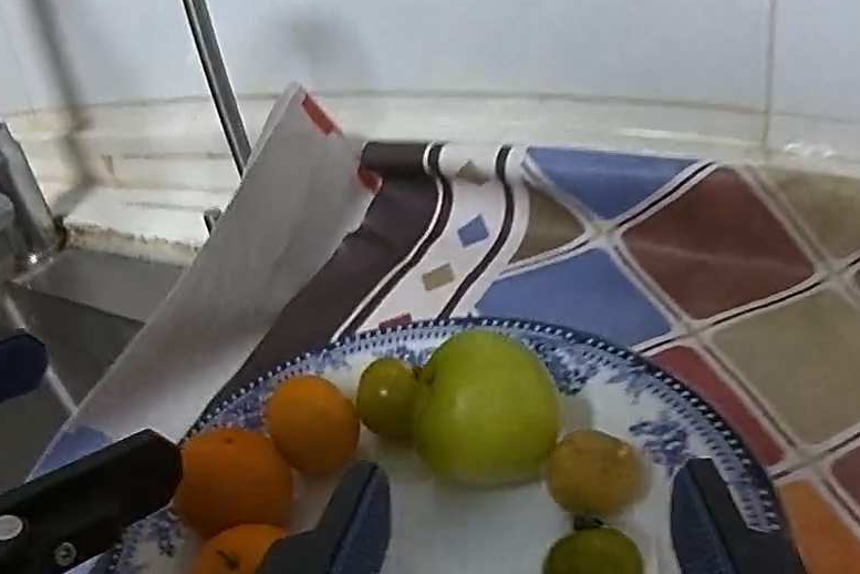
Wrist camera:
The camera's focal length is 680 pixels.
On the horizontal interval spanning the centers of the green apple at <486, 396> and the smaller orange at <308, 416>, which end, left or right, is the green apple at?

Right.

If the arm picks up the smaller orange at <308, 416> and sets it down on the green apple, is its sideways motion in the image leftward?

No.

